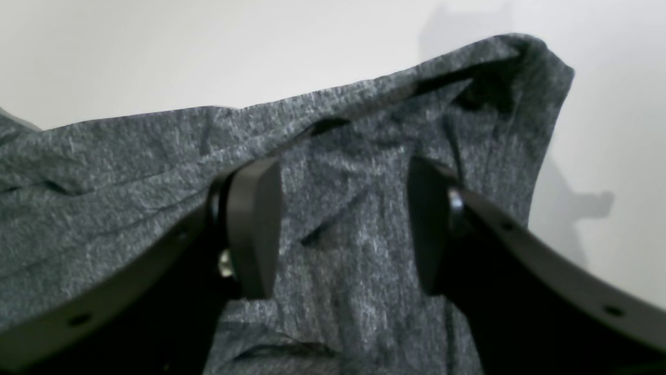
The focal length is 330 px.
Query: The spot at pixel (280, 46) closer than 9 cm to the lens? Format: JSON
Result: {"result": false}
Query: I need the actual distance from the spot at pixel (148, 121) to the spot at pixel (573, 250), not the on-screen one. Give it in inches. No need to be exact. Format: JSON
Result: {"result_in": 11}
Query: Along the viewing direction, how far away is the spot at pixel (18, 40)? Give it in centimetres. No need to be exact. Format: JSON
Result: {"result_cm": 22}
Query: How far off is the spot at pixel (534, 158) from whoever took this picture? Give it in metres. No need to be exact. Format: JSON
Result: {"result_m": 0.20}
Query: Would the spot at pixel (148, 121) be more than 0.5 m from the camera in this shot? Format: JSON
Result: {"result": false}
